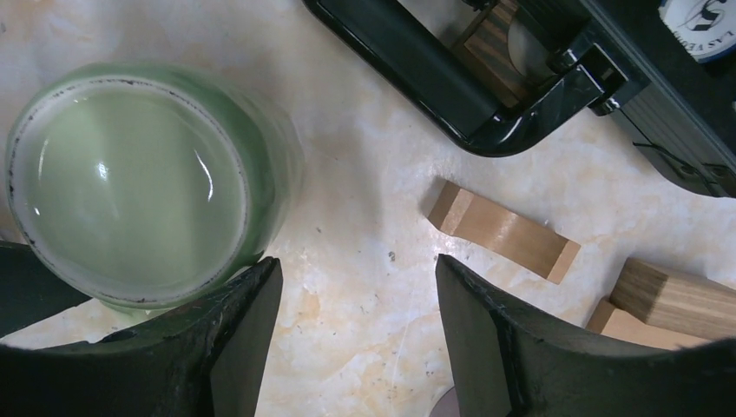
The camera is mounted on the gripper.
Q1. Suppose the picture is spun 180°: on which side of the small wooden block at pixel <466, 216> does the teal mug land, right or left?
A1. Right.

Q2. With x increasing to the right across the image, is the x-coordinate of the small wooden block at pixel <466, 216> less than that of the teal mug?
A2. No.

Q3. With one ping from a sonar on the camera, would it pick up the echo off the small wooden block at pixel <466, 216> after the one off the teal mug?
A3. Yes.

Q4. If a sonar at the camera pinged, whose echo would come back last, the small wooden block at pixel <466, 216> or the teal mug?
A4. The small wooden block.

